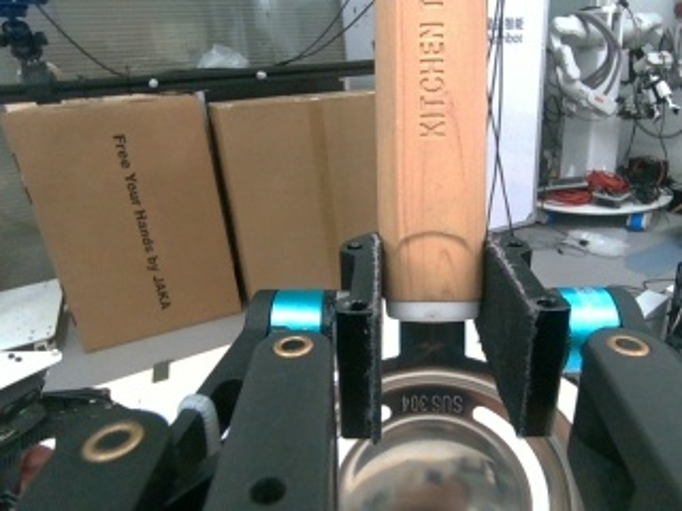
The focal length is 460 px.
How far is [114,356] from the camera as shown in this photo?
6.312ft

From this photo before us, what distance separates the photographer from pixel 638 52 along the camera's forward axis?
2490 mm

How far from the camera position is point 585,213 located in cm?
247.6

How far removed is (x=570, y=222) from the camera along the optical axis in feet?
8.73

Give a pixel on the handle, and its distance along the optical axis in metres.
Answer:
(429,160), 0.105 metres

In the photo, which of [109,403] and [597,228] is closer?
[109,403]

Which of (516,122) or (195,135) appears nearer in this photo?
(195,135)

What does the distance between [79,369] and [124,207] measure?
64.7cm

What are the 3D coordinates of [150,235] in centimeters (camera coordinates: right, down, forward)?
(-74.7, -8.1, 189.8)

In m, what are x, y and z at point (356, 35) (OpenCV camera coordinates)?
(0.087, -1.163, 2.434)

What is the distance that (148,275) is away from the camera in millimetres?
1945

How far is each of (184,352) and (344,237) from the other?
2.665 feet

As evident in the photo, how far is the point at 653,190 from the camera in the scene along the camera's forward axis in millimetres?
2572

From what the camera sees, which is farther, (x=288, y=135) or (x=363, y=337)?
(x=288, y=135)

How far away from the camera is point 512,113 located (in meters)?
2.33

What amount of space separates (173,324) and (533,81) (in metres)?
2.09

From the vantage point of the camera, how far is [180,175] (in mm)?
1874

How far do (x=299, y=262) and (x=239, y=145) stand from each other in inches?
21.83
